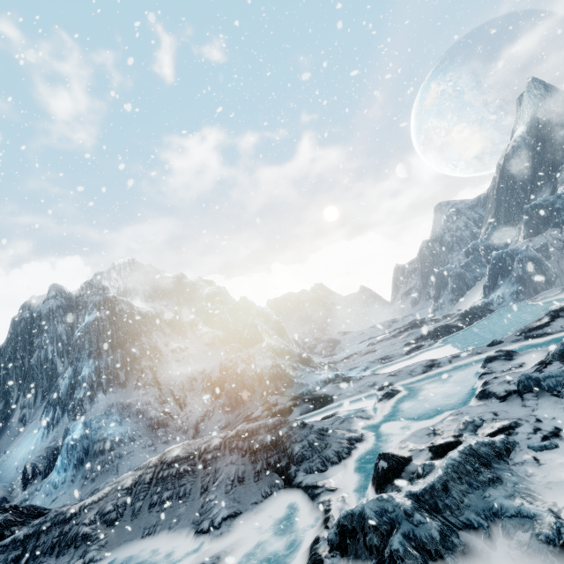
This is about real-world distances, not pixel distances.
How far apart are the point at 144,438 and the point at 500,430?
2083 cm

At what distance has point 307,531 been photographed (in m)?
6.08

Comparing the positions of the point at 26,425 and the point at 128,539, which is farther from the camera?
the point at 26,425

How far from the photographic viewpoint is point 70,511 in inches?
388

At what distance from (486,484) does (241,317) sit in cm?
4052

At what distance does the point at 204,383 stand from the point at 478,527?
23.4m

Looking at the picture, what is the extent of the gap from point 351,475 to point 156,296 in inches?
1820

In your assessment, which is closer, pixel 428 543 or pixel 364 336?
pixel 428 543

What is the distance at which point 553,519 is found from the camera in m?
3.84

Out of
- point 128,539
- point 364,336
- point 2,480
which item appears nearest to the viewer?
point 128,539

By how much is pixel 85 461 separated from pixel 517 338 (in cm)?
2648

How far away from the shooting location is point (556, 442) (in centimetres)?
553

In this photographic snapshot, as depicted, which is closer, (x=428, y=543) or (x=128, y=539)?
(x=428, y=543)

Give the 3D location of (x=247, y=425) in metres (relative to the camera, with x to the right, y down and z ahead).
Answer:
(-1.38, 5.68, 11.19)

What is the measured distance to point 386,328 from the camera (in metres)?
69.3

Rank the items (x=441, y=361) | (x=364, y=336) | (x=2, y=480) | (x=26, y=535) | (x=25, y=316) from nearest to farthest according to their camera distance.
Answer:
(x=26, y=535) → (x=441, y=361) → (x=2, y=480) → (x=25, y=316) → (x=364, y=336)

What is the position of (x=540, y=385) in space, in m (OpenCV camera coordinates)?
(6.92, 2.77, 7.55)

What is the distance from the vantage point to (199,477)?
389 inches

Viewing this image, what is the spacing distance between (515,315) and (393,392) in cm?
1845

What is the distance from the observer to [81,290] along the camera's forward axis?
46.2 m

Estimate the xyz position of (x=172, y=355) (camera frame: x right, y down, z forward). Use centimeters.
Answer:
(-1305, 875, 3353)

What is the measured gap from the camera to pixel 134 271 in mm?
48156

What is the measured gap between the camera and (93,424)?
793 inches
